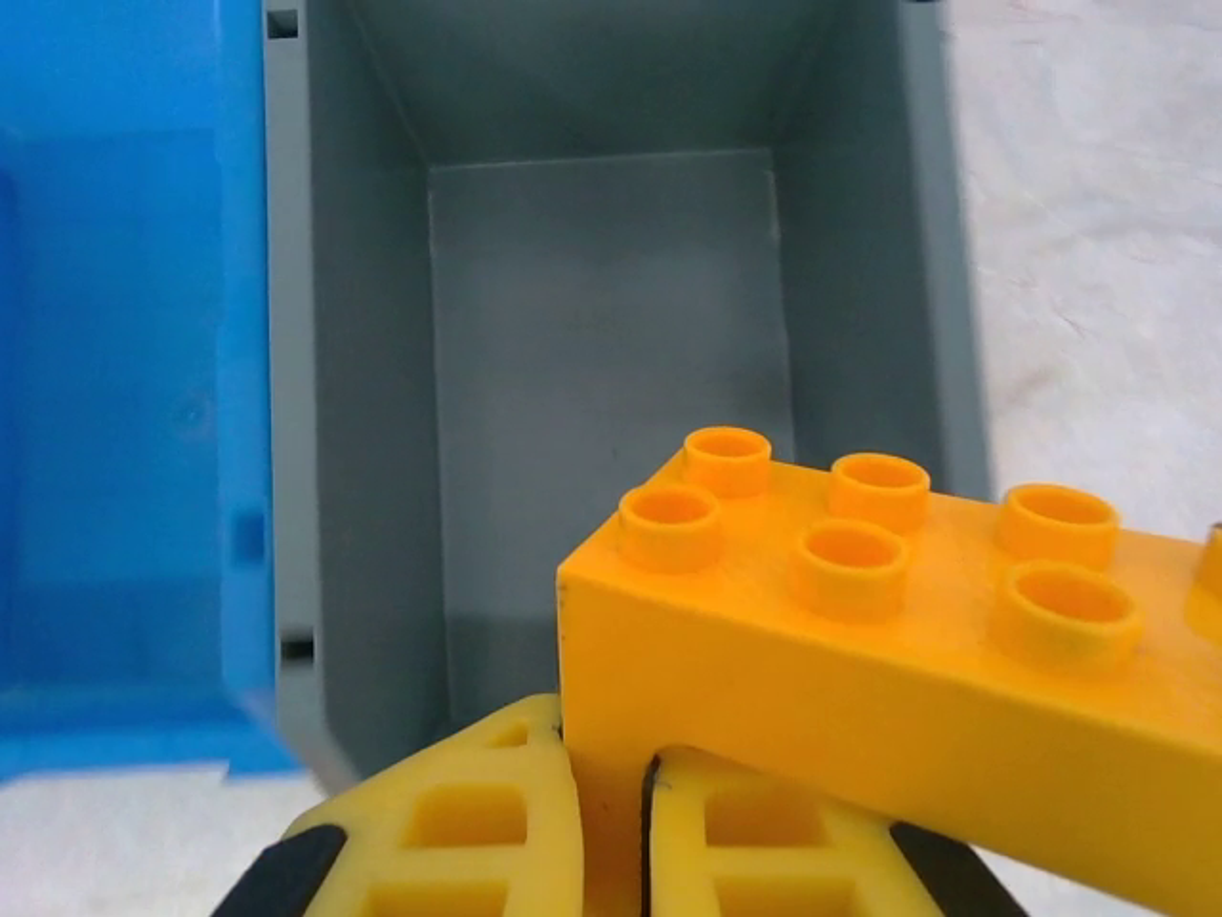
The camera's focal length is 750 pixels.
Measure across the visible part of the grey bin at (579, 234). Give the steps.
Real span ~ 14.7 cm
Edges: (273, 394), (976, 380)
Span in the image = sqrt((976 - 273)**2 + (394 - 380)**2) = 703 px
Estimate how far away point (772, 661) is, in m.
0.062
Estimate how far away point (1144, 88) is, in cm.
28.5
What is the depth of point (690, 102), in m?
0.243
